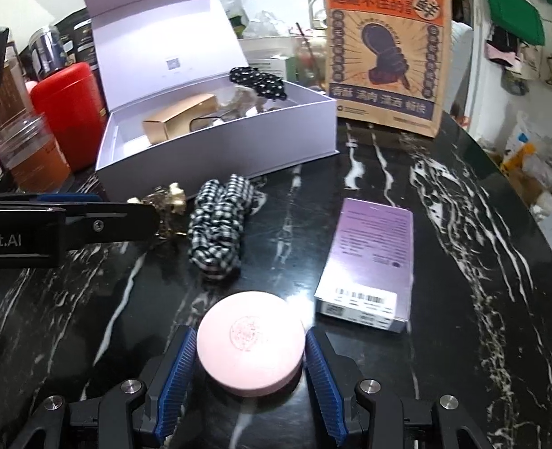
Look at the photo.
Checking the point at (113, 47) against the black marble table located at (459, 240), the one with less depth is the black marble table located at (459, 240).
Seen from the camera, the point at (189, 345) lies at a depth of 10.2 cm.
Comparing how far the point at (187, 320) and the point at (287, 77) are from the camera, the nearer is the point at (187, 320).
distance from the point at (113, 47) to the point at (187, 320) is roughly 43.7 cm
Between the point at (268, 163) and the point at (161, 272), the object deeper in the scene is the point at (268, 163).
